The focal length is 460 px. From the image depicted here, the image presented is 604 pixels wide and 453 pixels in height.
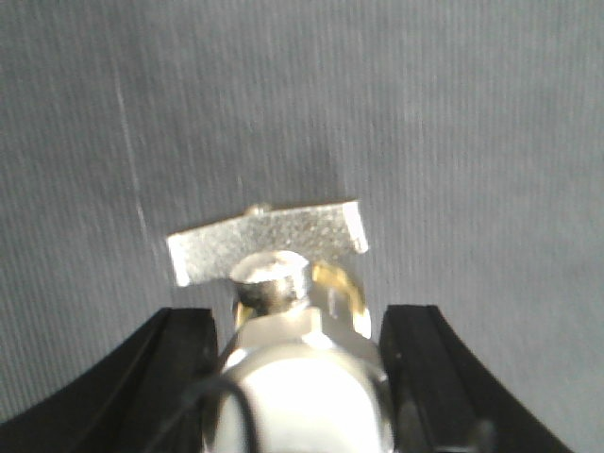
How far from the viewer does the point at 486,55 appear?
0.146 m

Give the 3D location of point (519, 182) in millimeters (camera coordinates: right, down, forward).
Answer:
(76, -8, 157)

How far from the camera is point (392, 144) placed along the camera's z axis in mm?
154

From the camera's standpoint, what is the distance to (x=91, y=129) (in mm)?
155

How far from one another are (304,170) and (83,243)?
0.267ft

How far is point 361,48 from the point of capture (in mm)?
146

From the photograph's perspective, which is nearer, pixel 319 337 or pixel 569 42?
pixel 319 337

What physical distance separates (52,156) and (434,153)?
0.417 ft

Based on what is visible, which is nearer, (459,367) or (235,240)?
(459,367)

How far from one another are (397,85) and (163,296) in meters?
0.107

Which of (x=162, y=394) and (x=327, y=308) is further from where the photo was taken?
(x=327, y=308)

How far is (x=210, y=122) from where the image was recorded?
15.3 centimetres

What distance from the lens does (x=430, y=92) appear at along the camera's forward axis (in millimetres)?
149

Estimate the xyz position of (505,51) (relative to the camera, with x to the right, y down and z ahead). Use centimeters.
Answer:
(6.7, -4.8, 14.6)

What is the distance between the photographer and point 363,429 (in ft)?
0.269

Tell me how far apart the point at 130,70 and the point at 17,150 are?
0.046m

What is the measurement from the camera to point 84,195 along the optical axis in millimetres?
161
